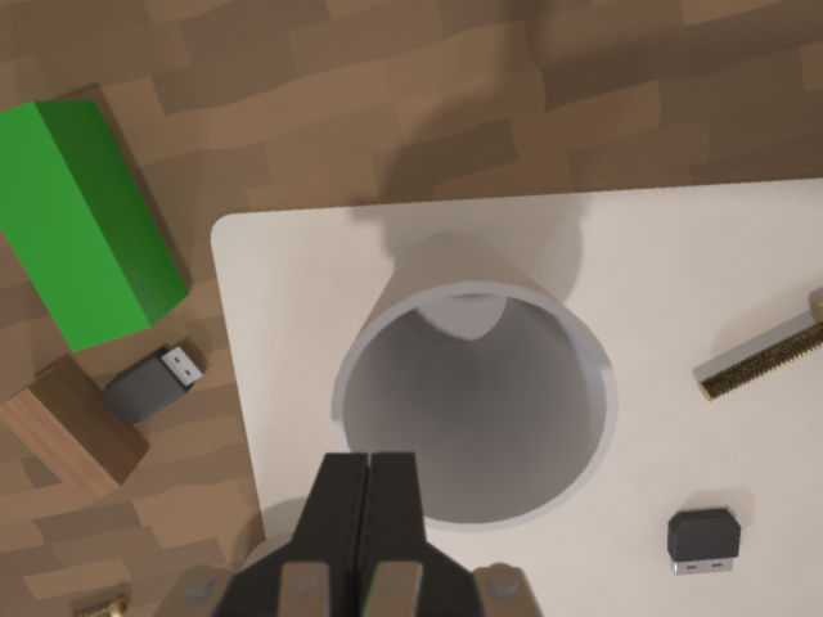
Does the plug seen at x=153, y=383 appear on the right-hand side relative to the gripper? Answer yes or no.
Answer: No.
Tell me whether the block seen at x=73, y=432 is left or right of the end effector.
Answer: left
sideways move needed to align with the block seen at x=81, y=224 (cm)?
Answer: left 10.7
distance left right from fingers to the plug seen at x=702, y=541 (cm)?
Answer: right 14.8
